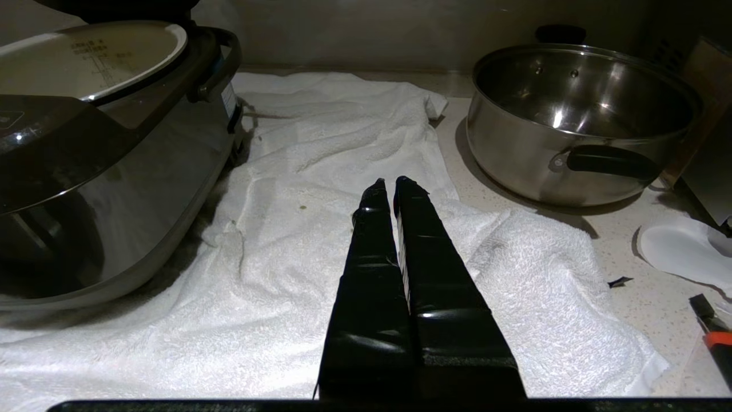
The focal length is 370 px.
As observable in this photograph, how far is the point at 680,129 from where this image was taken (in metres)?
0.375

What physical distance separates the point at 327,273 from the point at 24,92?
0.405 m

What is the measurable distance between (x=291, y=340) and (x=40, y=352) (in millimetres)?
215

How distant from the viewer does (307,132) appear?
53.6 centimetres

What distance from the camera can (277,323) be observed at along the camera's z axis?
1.083 ft

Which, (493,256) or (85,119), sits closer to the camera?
(85,119)

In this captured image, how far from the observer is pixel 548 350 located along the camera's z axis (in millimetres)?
271

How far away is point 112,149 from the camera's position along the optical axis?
0.272m

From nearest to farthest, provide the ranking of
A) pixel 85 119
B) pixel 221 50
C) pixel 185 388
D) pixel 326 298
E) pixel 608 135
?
pixel 85 119
pixel 185 388
pixel 326 298
pixel 221 50
pixel 608 135

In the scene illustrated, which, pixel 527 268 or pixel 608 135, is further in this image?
pixel 608 135

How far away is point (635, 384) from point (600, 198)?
21.1 centimetres

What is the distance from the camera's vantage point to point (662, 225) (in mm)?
427

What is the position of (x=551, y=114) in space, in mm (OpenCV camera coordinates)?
(267, -136, 537)

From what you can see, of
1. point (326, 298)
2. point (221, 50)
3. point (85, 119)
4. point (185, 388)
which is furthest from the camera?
point (221, 50)

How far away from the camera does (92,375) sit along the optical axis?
30.3cm

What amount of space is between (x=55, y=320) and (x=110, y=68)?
31.6 cm

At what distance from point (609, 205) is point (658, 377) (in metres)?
0.215

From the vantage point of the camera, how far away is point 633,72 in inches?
19.23

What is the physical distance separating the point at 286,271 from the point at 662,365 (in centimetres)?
32.8

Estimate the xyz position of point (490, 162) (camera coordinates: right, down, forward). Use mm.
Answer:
(149, -55, 451)

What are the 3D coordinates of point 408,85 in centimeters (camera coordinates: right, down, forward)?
(6.5, -20.1, 60.7)

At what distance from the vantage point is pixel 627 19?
563 millimetres

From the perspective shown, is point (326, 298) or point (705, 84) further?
point (705, 84)
